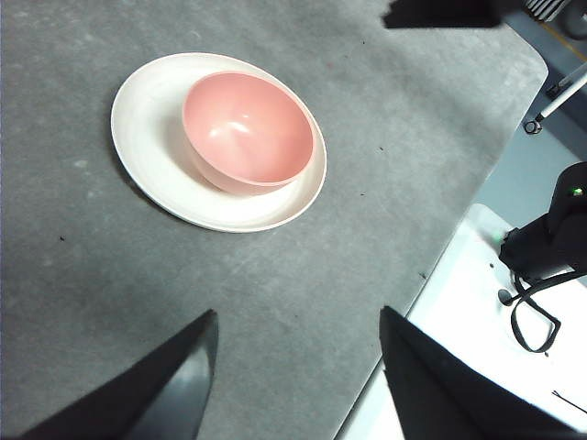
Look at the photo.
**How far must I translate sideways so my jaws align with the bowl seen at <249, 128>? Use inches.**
2.1 in to the left

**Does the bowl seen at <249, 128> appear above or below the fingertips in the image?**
above

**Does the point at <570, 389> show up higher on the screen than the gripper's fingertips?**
nope

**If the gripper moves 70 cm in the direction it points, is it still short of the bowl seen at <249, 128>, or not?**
nope

